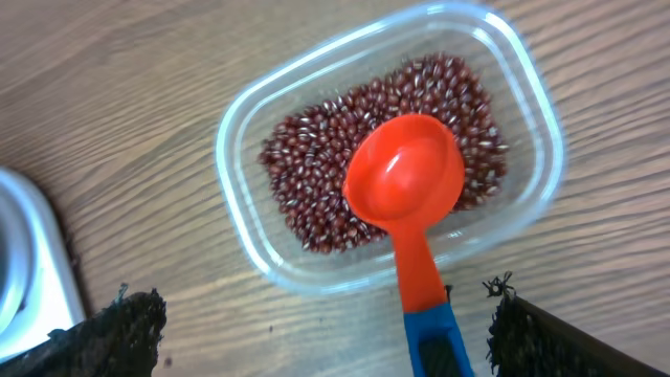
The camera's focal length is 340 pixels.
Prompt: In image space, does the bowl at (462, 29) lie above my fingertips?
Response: yes

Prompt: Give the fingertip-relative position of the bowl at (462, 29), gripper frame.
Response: 2.5 inches right, 2.8 inches up and 4.3 inches forward

